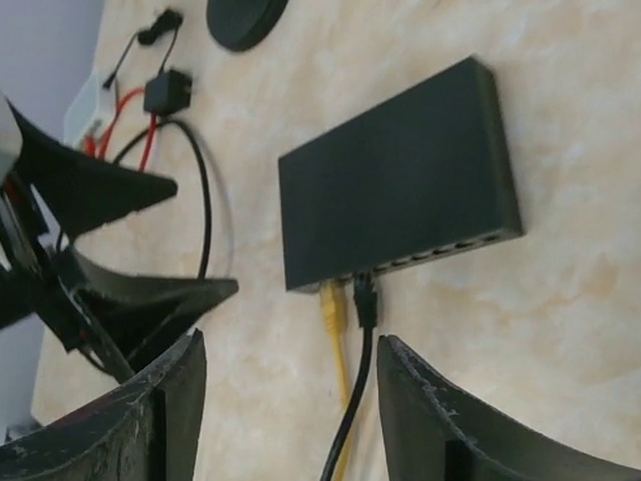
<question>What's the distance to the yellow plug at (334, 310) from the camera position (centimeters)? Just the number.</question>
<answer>36.3</answer>
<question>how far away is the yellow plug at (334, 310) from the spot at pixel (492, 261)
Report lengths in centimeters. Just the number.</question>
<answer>10.6</answer>
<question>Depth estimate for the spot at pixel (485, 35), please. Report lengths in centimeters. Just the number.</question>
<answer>33.7</answer>
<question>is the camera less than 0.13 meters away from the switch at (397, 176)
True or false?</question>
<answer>false</answer>
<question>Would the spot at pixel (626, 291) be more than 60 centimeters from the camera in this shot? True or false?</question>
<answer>false</answer>
